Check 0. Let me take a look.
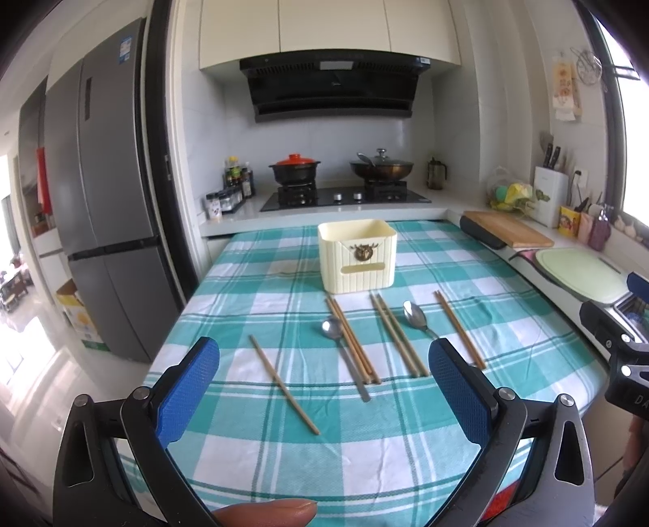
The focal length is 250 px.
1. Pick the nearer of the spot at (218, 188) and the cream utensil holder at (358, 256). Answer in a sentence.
It's the cream utensil holder at (358, 256).
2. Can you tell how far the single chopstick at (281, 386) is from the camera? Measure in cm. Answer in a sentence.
The camera is 33.1 centimetres from the single chopstick at (281, 386).
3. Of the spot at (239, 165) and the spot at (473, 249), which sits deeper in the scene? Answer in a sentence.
The spot at (239, 165) lies farther out.
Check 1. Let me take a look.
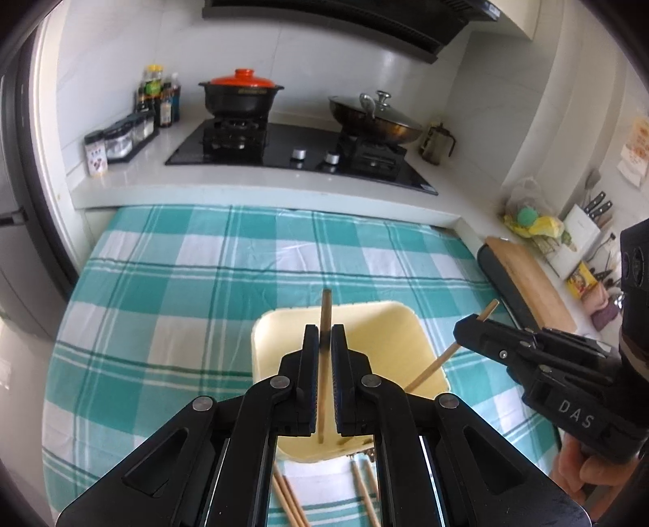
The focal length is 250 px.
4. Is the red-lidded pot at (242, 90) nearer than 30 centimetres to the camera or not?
no
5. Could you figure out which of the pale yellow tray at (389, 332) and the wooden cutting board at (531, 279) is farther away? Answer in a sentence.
The wooden cutting board is the more distant one.
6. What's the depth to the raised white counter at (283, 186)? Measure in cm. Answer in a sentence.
The camera is 49.2 centimetres from the raised white counter at (283, 186).
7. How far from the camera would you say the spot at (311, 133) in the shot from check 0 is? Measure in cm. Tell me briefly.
Looks like 129.1 centimetres.
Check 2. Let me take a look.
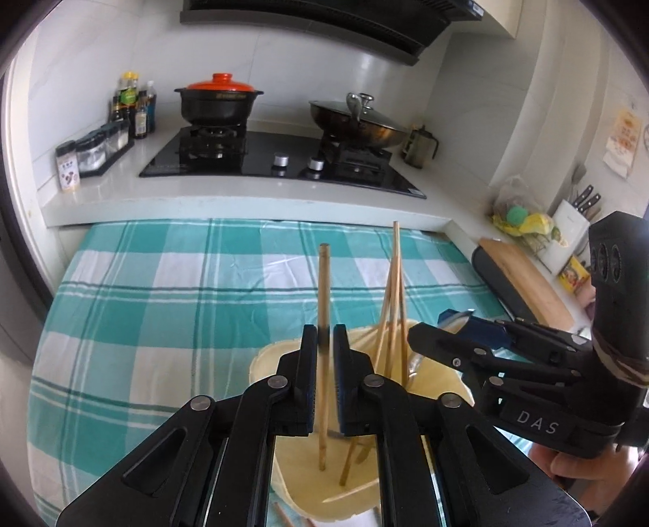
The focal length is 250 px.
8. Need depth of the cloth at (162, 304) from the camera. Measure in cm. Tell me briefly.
29.0 centimetres.
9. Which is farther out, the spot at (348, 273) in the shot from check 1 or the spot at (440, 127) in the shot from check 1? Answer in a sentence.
The spot at (440, 127) in the shot from check 1 is the farther one.
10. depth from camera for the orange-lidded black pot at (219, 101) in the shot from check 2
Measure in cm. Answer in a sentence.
I'd estimate 46.9 centimetres.
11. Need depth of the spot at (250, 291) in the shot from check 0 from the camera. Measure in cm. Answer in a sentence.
It's roughly 57.1 centimetres from the lens.
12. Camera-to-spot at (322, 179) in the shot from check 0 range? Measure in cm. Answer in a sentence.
It's roughly 142.1 centimetres from the lens.
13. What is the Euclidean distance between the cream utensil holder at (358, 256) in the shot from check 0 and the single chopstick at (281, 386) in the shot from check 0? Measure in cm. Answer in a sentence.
That's roughly 29.0 centimetres.
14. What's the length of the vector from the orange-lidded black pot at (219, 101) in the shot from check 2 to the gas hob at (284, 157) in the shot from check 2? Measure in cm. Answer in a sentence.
I'd say 22.8 centimetres.
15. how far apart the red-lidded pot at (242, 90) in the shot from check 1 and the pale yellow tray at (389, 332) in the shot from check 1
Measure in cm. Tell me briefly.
Approximately 63.3 centimetres.
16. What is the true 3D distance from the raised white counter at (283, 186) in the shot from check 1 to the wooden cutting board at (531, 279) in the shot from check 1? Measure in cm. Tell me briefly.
Straight line: 62.5 centimetres.
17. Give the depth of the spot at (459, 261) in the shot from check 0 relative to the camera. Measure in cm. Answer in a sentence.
It's roughly 63.9 centimetres from the lens.
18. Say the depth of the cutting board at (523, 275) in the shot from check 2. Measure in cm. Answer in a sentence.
The depth is 45.8 centimetres.
